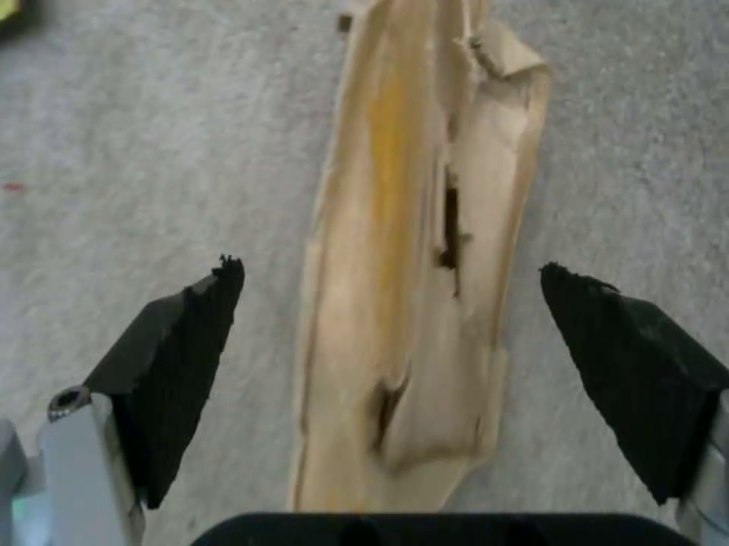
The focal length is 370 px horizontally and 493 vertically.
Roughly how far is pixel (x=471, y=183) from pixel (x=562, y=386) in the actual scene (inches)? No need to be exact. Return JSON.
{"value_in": 3}
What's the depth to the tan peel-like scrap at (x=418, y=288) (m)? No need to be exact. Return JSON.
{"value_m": 0.14}
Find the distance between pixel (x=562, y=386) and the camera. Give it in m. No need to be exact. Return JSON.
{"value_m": 0.16}
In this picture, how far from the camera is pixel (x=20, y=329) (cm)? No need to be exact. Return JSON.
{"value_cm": 20}
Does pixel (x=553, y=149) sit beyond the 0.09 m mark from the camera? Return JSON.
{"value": true}
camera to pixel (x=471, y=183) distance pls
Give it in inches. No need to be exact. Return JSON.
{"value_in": 6}
